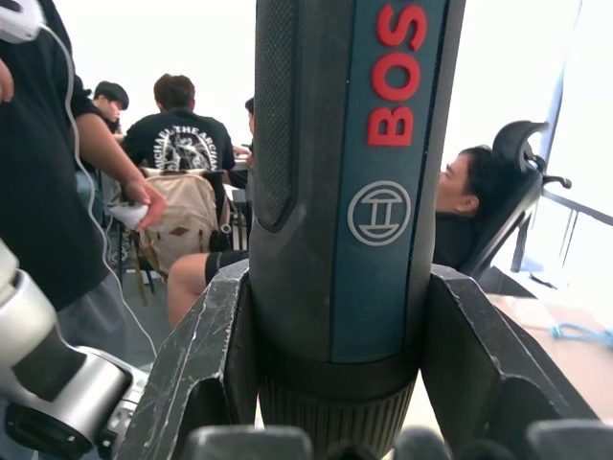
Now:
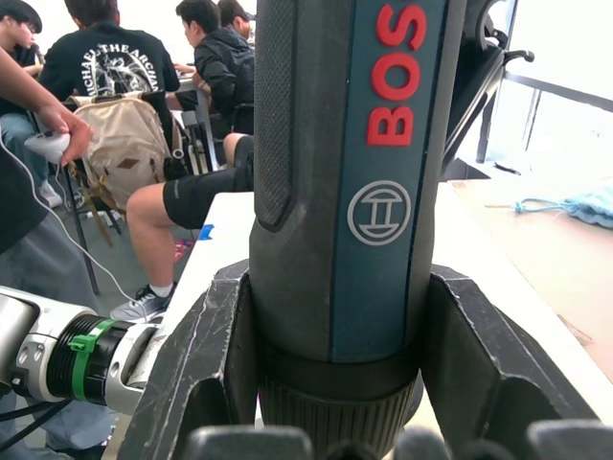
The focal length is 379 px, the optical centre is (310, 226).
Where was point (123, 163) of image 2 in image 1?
[174, 230]
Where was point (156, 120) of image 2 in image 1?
[211, 196]
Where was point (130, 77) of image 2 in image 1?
[194, 155]
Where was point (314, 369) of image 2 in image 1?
on the gripper
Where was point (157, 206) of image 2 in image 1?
[198, 274]
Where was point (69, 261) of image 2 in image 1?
[116, 320]
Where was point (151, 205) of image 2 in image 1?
[193, 272]
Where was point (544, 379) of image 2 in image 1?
on the gripper
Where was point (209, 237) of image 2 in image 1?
hidden
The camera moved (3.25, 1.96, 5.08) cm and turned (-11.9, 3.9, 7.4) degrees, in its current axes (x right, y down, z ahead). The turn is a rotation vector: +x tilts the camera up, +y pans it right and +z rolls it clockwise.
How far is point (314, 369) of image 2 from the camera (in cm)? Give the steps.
In image 1: it moves with the camera, so can't triangulate
Estimated depth ≈ 7.4 cm
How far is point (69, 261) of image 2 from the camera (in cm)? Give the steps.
In image 1: (116, 320)
Lens distortion: small
Corrected for the turn = (116, 320) rotated by (11.9, -3.9, -7.4) degrees = (99, 267)
Parallax in x = 99 - 69 = 30 px
Pixels from centre = 99 - 310 = -211 px
Depth = (focal length × move right - pixels from centre × move ahead) / parallax = (379 × 3.25 - (-211) × 5.08) / 30 = (1231.75 - (-1071.88)) / 30 = 2303.63 / 30 = 76.8 cm
